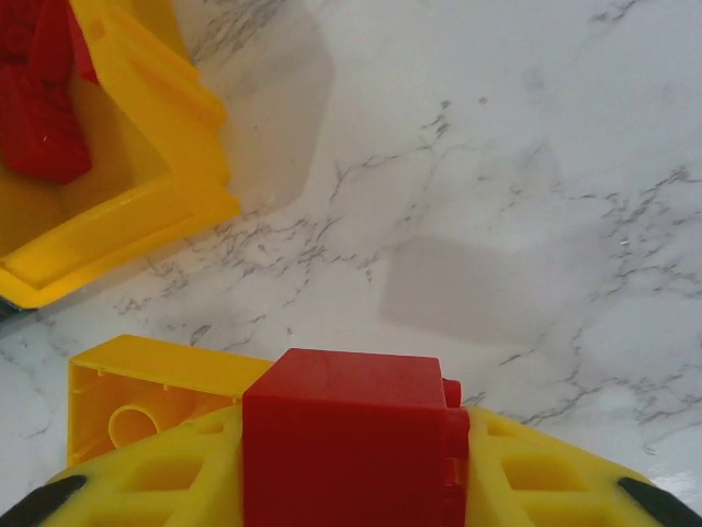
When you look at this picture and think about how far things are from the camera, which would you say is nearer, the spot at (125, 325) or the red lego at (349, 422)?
the red lego at (349, 422)

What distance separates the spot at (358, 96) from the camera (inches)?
7.7 inches

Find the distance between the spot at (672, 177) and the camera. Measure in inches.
6.3 inches

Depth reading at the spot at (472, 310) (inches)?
7.0 inches

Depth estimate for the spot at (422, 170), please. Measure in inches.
7.3 inches

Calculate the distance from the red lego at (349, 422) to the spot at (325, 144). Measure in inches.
6.0 inches

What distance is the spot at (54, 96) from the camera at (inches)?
8.6 inches

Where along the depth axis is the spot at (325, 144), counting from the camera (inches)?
7.8 inches

